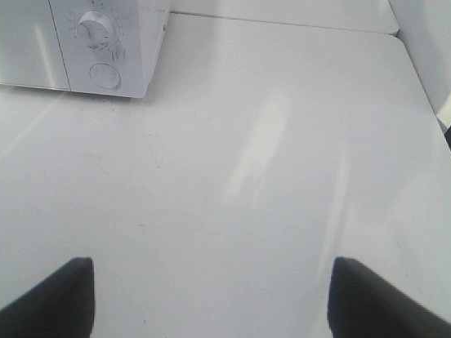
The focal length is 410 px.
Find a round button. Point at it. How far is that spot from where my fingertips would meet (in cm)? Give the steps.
Where the fingertips would meet: pixel (214, 286), depth ≈ 12.0 cm
Round button: pixel (105, 77), depth ≈ 49.2 cm
Forward = object depth - fingertip depth = 49.2 - 12.0 = 37.2 cm
Right of the fingertips ≈ -13.0 cm
Down from the fingertips ≈ -15.5 cm
Straight-line distance = √(forward² + right² + down²) = √(37.2² + (-13.0)² + (-15.5)²) = 42.3 cm
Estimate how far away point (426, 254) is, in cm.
41.5
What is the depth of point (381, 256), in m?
0.409
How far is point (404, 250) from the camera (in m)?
0.416
